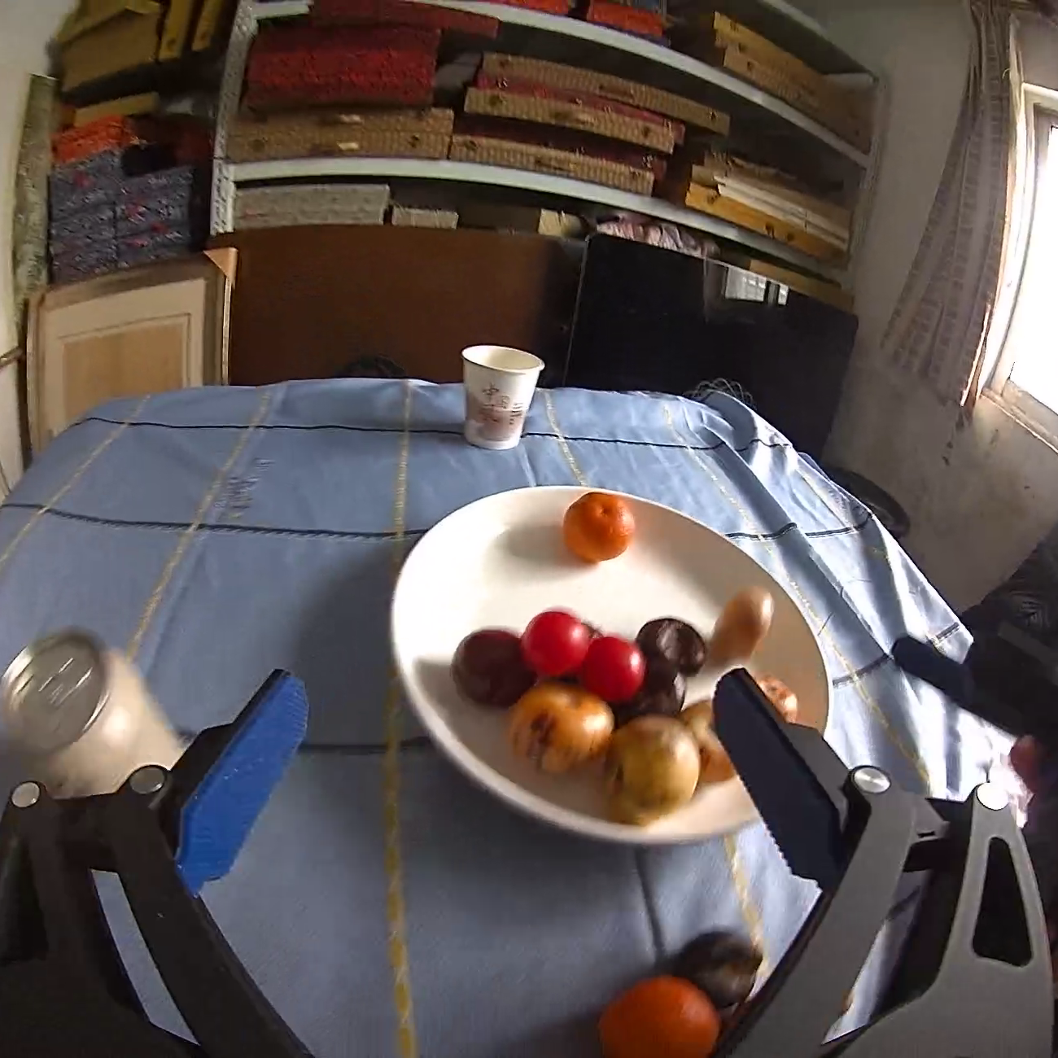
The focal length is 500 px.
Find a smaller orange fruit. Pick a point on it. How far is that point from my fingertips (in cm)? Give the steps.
Where the fingertips would meet: pixel (507, 667), depth ≈ 13.1 cm
Smaller orange fruit: pixel (599, 519), depth ≈ 32.2 cm
Ahead = object depth − fingertip depth = 32.2 − 13.1 = 19.1 cm
Right of the fingertips ≈ 5.9 cm
Down from the fingertips ≈ -4.6 cm
Distance = √(ahead² + right² + down²) = √(19.1² + 5.9² + (-4.6)²) = 20.5 cm
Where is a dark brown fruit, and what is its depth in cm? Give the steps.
Position in the image: (491, 674)
Edges: (455, 684), (522, 657)
Apparent span = √((522 − 455)² + (684 − 657)²) = 72 px
Physical span ≈ 3.4 cm
Distance = focal length × physical span ÷ apparent span = 500 × 3.4 ÷ 72 = 23.6 cm
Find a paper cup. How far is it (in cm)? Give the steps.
Position in the image: (500, 376)
Edges: (465, 397), (532, 397)
Apparent span = 532 − 465 = 67 px
Physical span ≈ 6.1 cm
Distance = focal length × physical span ÷ apparent span = 500 × 6.1 ÷ 67 = 45.5 cm
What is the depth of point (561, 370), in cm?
127.2
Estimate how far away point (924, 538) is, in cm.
114.9
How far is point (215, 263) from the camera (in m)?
0.907
